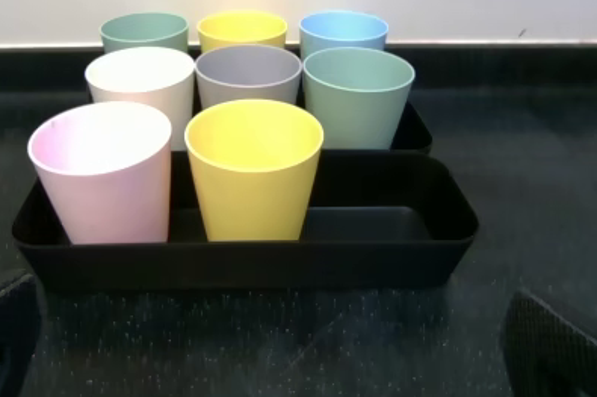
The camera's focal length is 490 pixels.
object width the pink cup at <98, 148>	0.07 meters
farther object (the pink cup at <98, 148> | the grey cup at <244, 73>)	The grey cup
